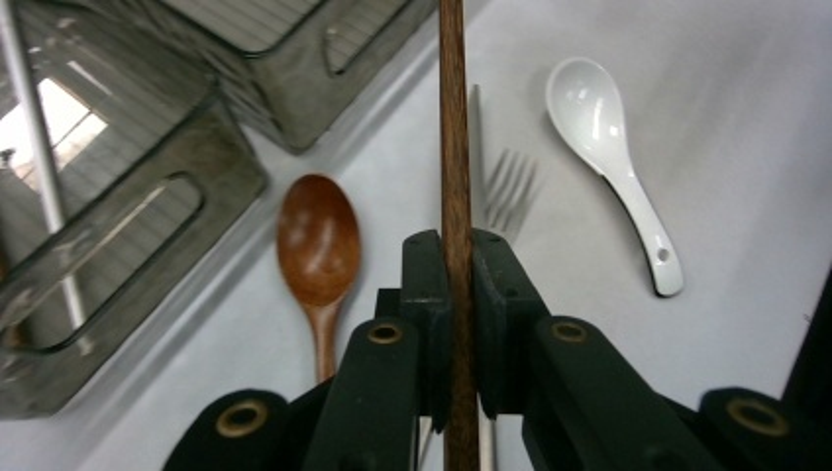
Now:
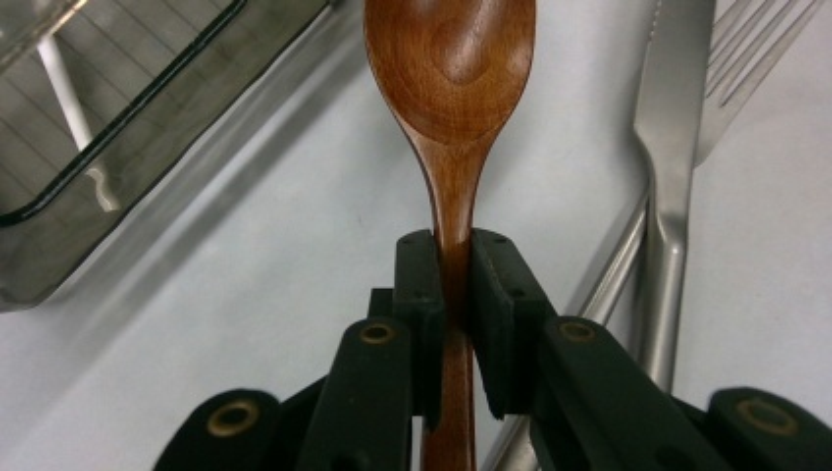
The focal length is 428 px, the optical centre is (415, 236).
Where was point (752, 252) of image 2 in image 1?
hidden
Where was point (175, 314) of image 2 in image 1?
[153, 410]
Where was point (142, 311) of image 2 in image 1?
[129, 410]
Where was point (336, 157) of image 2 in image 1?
[264, 291]
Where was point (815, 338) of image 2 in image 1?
hidden
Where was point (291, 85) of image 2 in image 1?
[234, 248]
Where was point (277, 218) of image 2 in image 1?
[225, 335]
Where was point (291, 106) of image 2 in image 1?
[234, 262]
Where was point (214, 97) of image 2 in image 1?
[184, 262]
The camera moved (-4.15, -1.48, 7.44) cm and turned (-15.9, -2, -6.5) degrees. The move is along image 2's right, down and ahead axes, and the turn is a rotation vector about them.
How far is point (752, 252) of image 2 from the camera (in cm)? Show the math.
Same point in image 1: hidden, so can't triangulate
Depth: about 13.6 cm
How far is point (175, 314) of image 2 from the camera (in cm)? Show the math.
Same point in image 1: (153, 410)
Lens distortion: small
Corrected for the turn = (153, 410) rotated by (15.9, 2, 6.5) degrees = (178, 254)
Shift in y = 254 - 314 = -60 px
Pixels from centre = 254 - 236 = 18 px
Depth = (focal length * move down - pixels from centre * move ahead) / shift = (428 * (-1.48) - 18 * 7.44) / (-60) = (-633.44 - 133.92) / (-60) = -767.36 / (-60) = 12.8 cm
